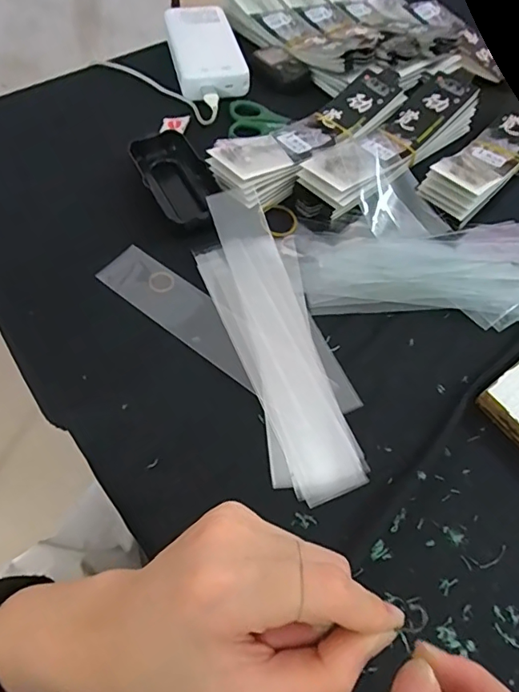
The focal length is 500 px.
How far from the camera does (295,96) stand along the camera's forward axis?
1.738 feet

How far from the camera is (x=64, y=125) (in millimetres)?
470

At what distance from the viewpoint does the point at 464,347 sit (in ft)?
1.190

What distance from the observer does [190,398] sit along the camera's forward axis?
442 millimetres

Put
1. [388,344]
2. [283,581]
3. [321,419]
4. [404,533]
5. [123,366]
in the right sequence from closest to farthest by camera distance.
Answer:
[283,581] → [404,533] → [321,419] → [388,344] → [123,366]

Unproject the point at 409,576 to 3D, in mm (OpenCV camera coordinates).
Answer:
(86, 131, 283)

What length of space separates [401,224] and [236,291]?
0.153m

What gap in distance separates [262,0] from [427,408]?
504 mm

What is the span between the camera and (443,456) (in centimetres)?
31.6

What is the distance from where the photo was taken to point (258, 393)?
0.335 meters

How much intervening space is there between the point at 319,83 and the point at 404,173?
14.9 centimetres

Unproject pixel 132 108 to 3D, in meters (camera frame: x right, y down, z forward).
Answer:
(-0.125, -0.233, 0.488)

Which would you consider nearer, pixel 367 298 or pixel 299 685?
pixel 299 685

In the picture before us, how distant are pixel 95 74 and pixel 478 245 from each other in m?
0.408

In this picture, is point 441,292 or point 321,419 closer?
point 321,419

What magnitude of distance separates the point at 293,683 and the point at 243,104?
1.576ft

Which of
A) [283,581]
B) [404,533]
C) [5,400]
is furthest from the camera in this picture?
[5,400]

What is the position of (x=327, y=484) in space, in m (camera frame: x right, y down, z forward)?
(0.042, 0.085, 0.305)

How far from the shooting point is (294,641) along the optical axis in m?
0.173

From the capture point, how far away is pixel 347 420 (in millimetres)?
328

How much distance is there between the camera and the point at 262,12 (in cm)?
55.8

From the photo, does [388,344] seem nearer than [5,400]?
Yes

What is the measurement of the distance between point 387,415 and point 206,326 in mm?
141
